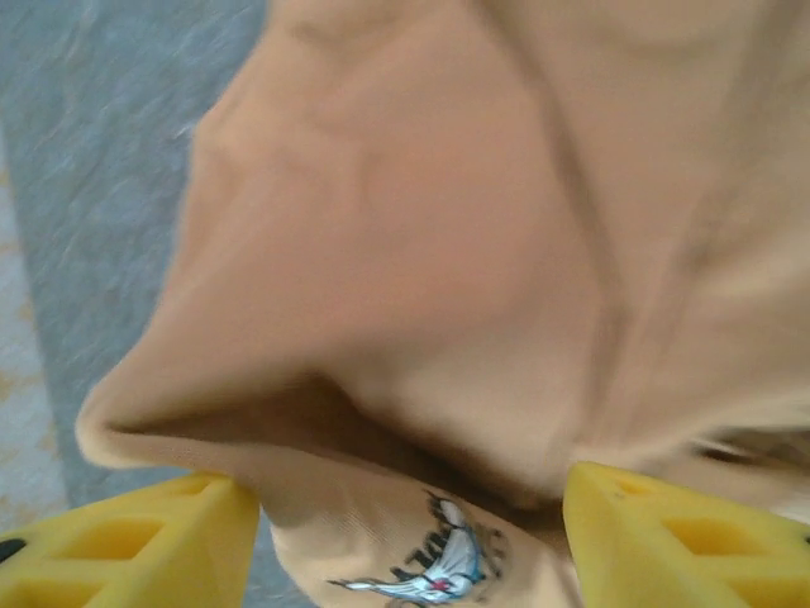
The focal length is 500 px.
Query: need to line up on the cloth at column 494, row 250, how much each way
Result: 0.031 metres to the right, then 0.007 metres up
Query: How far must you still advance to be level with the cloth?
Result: 0.108 metres
